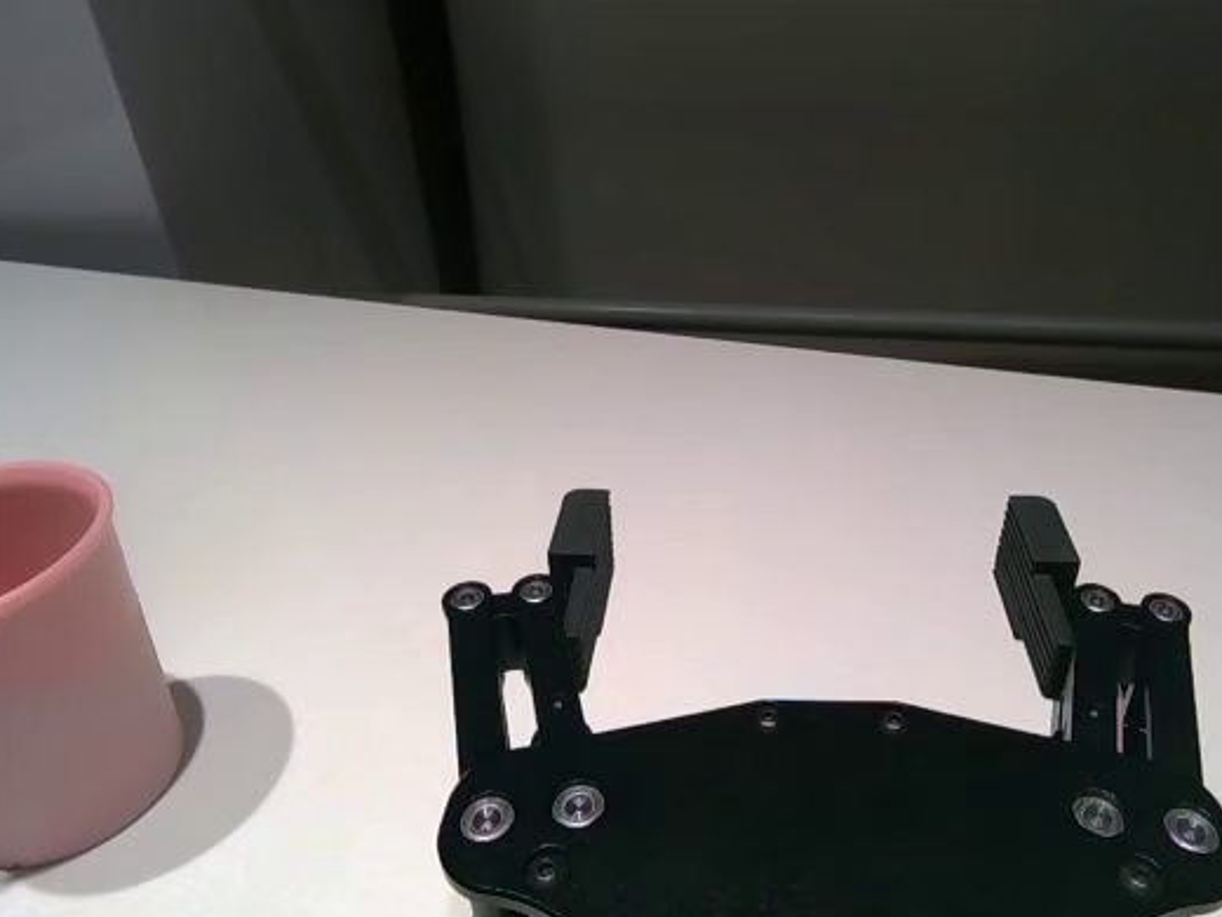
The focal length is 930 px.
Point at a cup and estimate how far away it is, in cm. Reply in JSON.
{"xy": [85, 730], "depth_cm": 21.4}
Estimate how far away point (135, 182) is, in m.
0.59
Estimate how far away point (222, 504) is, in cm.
35.2
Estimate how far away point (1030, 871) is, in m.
0.10
